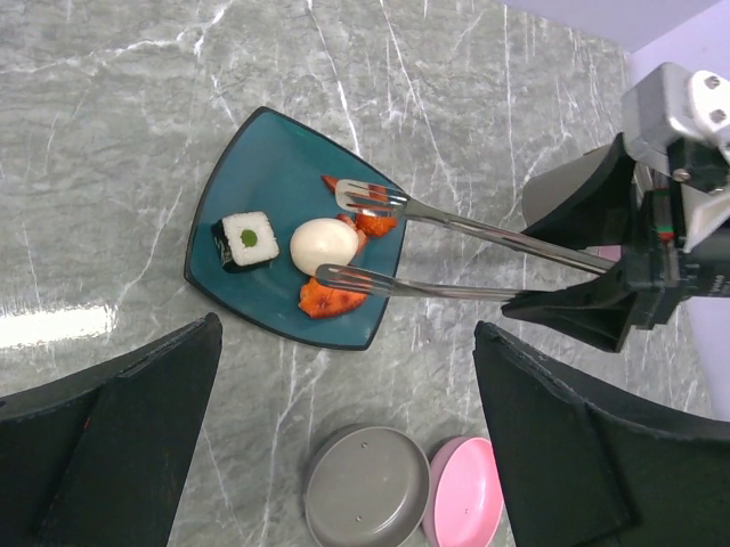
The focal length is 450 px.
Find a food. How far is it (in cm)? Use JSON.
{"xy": [244, 238], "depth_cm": 34.4}
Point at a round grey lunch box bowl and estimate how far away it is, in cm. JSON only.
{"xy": [368, 481], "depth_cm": 38.9}
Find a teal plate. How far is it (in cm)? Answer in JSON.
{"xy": [269, 170], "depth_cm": 38.7}
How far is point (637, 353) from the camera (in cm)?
66.5
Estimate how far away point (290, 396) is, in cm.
37.7
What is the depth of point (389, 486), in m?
0.395
